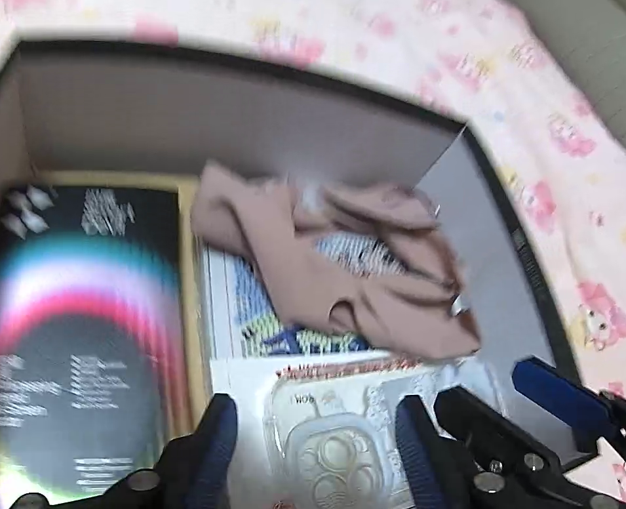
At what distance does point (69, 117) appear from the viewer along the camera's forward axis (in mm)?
194

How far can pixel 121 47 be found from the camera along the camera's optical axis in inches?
6.88

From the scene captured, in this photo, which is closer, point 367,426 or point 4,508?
point 4,508

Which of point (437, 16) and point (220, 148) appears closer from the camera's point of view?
point (220, 148)

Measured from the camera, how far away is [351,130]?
0.260m

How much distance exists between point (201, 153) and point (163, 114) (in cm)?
4.0

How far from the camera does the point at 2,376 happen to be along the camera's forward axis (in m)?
0.129

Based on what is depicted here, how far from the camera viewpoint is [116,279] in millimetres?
174

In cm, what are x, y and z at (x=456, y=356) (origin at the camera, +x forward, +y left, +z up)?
(21.4, -8.2, -5.6)

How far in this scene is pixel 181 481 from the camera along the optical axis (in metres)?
0.071

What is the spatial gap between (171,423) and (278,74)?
0.189 meters

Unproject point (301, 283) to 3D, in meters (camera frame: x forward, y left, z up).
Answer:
(0.198, 0.006, -0.014)

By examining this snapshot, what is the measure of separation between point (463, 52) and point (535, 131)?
18.2 cm

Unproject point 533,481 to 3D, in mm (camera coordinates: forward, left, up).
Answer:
(81, -58, -57)

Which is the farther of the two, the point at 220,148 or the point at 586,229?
the point at 586,229

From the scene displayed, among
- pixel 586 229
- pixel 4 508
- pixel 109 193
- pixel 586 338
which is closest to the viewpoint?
pixel 4 508

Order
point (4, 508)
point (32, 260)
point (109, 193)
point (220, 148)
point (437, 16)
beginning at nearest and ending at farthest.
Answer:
point (4, 508)
point (32, 260)
point (109, 193)
point (220, 148)
point (437, 16)

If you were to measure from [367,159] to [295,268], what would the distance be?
12.6cm

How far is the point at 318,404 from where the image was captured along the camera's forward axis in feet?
0.601

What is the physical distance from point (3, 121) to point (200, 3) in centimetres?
32.0

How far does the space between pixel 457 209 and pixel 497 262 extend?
0.056 meters

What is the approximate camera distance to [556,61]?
2.529 feet

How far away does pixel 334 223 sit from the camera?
0.791 ft
